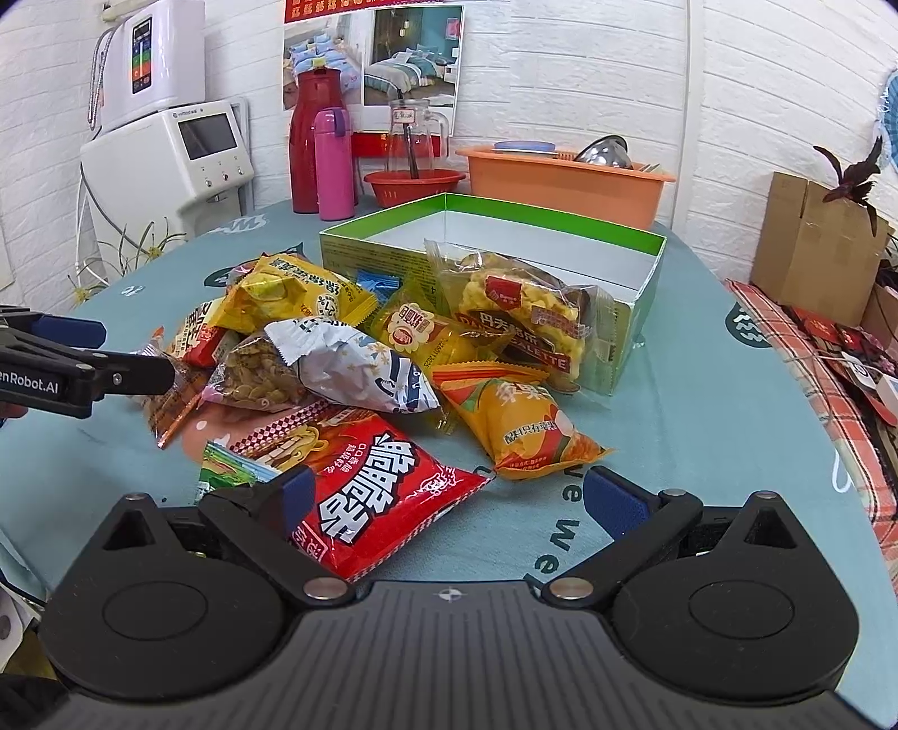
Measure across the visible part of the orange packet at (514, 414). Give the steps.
Actual size ≈ 4.5 cm
Edge pixels: (479, 440), (548, 391)
Size in the image = √((548 − 479)² + (440 − 391)²) = 85 px
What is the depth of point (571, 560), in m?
0.171
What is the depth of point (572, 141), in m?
0.696
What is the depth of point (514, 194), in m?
0.550
